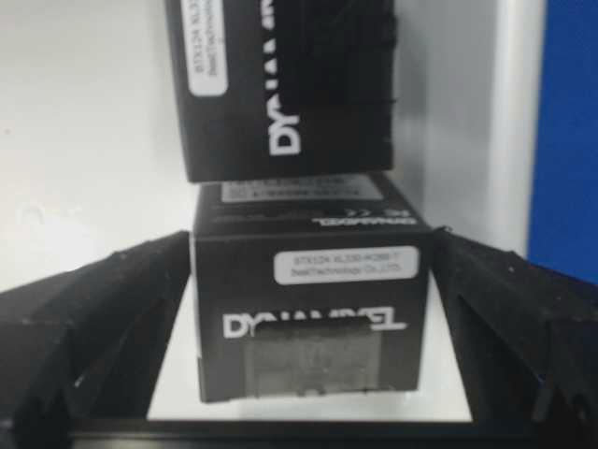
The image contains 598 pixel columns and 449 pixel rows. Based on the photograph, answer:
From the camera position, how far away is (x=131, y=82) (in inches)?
7.28

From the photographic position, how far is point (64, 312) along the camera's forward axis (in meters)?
0.091

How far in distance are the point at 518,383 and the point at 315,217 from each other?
0.065 metres

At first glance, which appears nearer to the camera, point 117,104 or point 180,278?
point 180,278

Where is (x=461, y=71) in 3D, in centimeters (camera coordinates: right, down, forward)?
(4.9, -4.8, 17.9)

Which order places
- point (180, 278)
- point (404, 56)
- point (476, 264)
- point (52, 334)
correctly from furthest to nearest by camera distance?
1. point (404, 56)
2. point (180, 278)
3. point (476, 264)
4. point (52, 334)

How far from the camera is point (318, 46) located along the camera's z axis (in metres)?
0.133

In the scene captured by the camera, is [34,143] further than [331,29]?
Yes

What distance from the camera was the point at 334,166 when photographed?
0.141m

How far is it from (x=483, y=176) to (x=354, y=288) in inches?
3.25

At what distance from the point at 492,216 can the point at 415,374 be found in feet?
0.259

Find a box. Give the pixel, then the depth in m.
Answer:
(313,310), 0.133 m

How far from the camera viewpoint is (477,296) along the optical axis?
0.121m

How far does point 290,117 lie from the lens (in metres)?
0.138

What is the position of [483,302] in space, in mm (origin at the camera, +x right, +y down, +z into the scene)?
(37, 13, 118)

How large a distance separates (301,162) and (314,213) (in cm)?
2.2

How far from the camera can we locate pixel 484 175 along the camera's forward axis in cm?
19.3

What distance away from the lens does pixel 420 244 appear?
0.152m
